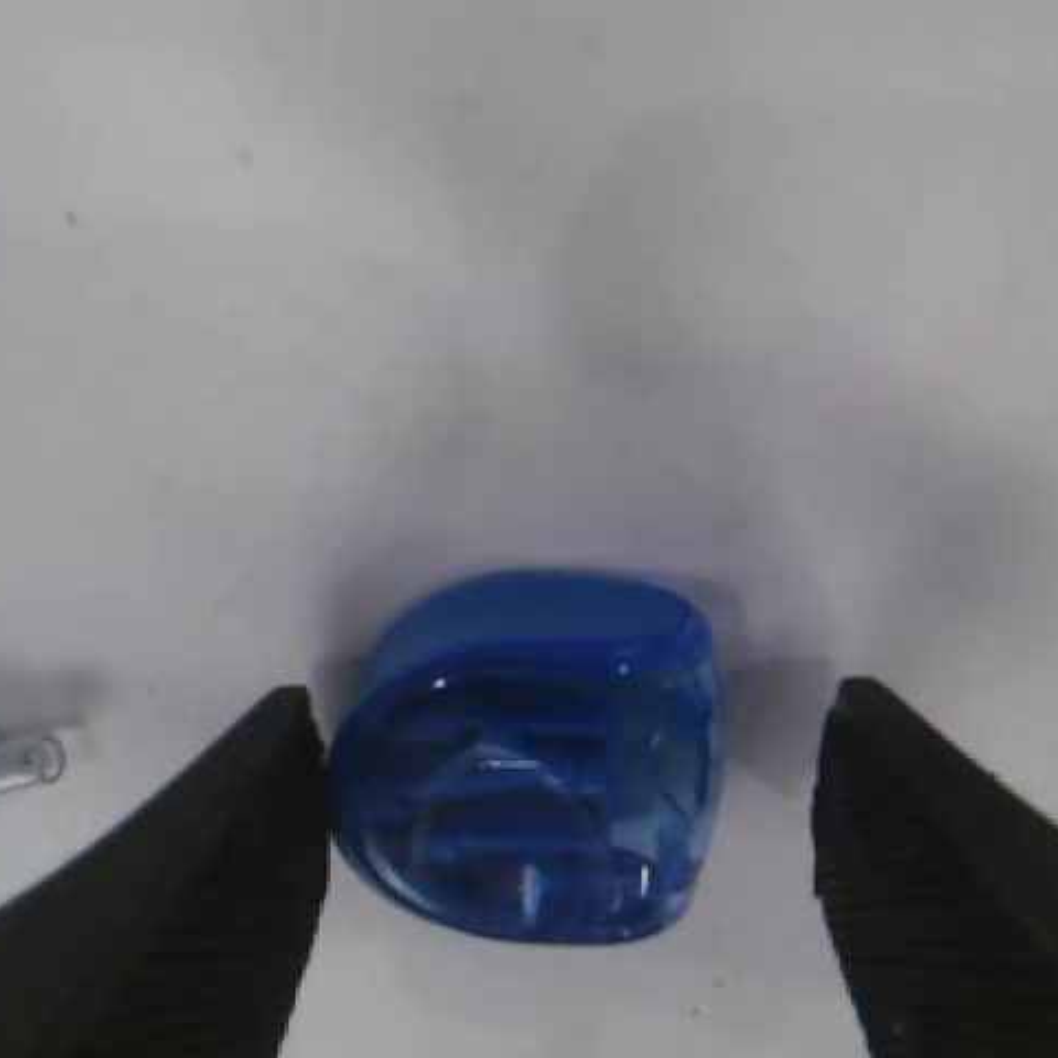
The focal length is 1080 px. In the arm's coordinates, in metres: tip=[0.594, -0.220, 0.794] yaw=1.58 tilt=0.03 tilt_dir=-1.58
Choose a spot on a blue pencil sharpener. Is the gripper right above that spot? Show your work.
Blue pencil sharpener: pixel (530, 757)
Where the gripper would land: (564, 713)
Offset right in the picture ~ -0.003 m
Offset up in the picture ~ 0.004 m
Picture right, in the arm's axes = (cos(yaw), sin(yaw)) = (cos(1.58), sin(1.58)) = (-0.009, 1.000)
Picture up, in the arm's axes = (-sin(yaw), cos(yaw)) = (-1.000, -0.009)
Move = offset right * picture right + offset up * picture up = -0.003 * (-0.009, 1.000) + 0.004 * (-1.000, -0.009) = (-0.004, -0.003) m
Target = tip + move = (0.594, -0.220) + (-0.004, -0.003) = (0.590, -0.223) m
Distance to move = sqrt((-0.004)**2 + (-0.003)**2) = 0.005 m
Lined up (within 0.02 m)? 0.005 < 0.02, so yes
